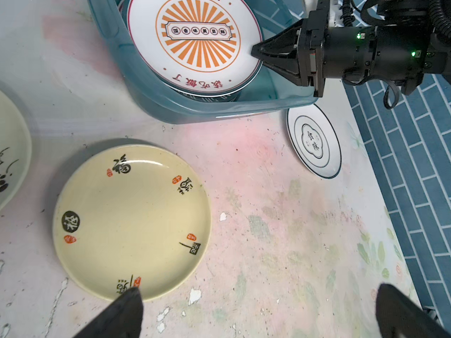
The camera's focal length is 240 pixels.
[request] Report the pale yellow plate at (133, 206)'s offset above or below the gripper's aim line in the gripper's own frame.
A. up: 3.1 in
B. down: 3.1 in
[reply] B.
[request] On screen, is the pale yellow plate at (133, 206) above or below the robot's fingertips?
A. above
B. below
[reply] A.
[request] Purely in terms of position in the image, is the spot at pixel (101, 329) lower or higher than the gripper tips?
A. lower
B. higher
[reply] A.
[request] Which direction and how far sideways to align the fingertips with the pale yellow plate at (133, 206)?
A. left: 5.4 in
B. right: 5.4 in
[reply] A.
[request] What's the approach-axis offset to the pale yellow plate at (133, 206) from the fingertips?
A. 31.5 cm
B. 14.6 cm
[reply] B.
